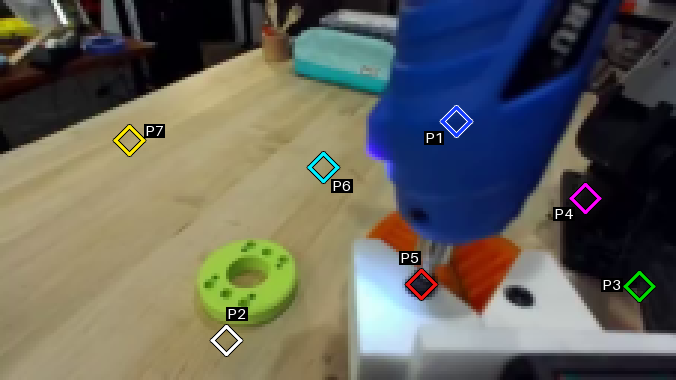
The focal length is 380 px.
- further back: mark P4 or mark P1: Mark P4
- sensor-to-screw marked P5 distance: 3.8 inches
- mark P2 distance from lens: 12.3 inches
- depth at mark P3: 14.7 inches
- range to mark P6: 20.2 inches
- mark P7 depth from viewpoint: 21.5 inches
